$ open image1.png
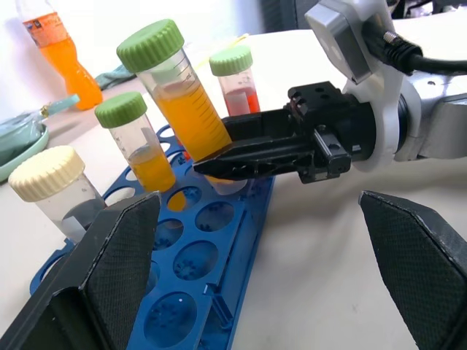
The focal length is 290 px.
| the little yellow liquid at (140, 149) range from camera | 0.21 metres |
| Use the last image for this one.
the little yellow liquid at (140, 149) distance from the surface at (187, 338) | 0.13 metres |
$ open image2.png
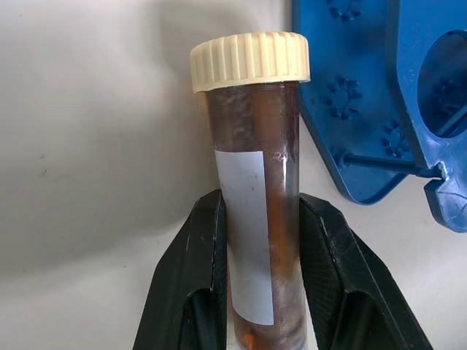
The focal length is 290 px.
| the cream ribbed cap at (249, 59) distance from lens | 0.07 metres |
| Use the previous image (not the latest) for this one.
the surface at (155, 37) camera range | 0.14 metres |
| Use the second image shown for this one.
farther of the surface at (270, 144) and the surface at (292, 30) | the surface at (292, 30) |
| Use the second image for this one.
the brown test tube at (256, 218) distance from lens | 0.08 metres |
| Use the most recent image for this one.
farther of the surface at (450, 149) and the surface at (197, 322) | the surface at (450, 149) |
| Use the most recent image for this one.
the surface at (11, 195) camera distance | 0.08 metres |
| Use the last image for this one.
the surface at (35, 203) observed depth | 0.09 metres |
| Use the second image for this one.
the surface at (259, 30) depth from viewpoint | 0.10 metres |
